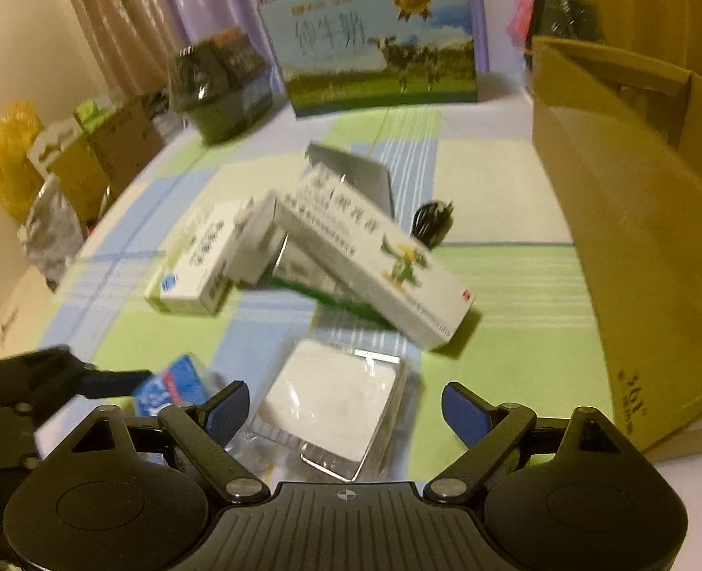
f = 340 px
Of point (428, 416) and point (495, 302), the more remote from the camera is point (495, 302).
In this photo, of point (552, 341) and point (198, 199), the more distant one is point (198, 199).
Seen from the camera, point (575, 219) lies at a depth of 226 millimeters.
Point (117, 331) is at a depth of 279 millimeters.
